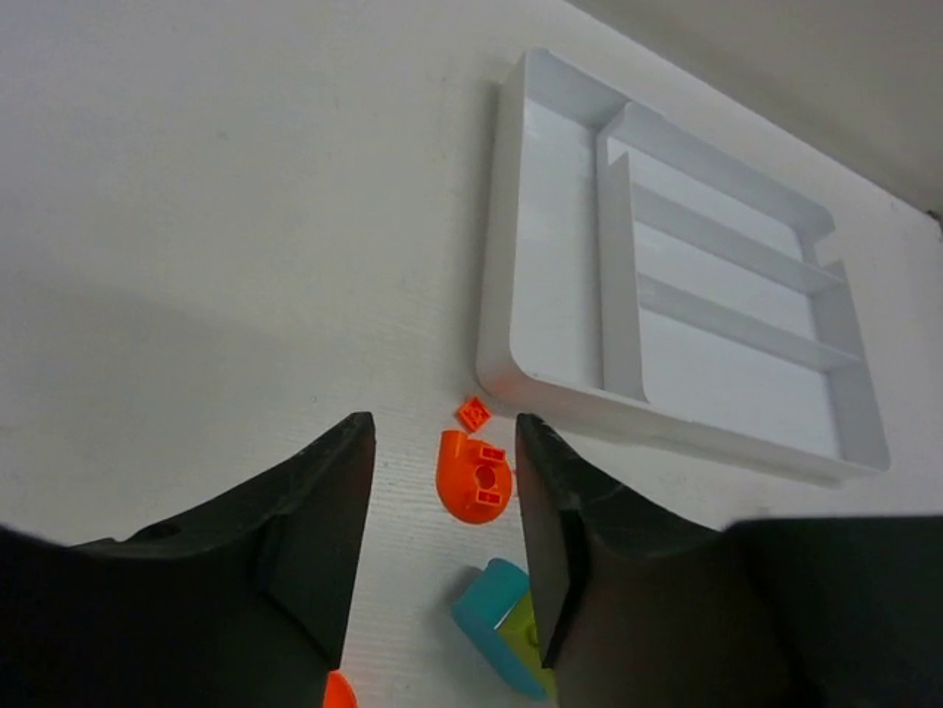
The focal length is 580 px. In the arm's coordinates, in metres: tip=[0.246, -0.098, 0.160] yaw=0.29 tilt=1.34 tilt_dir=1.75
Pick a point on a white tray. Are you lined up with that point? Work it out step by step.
White tray: pixel (663, 310)
Where the gripper would land, going straight down: (320, 517)
Offset right in the image ≈ 0.236 m
Offset up in the image ≈ 0.166 m
Image right, in the arm's axes = (cos(yaw), sin(yaw)) = (cos(0.29), sin(0.29)) = (0.958, 0.286)
Image up, in the arm's axes = (-sin(yaw), cos(yaw)) = (-0.286, 0.958)
Move = offset right * image right + offset up * image up = 0.236 * (0.958, 0.286) + 0.166 * (-0.286, 0.958) = (0.179, 0.227) m
Goal = tip + move = (0.246, -0.098) + (0.179, 0.227) = (0.425, 0.129) m
Length of the move = sqrt(0.179^2 + 0.227^2) = 0.289 m
Lined up (within 0.02 m)? 0.289 >= 0.02, so no
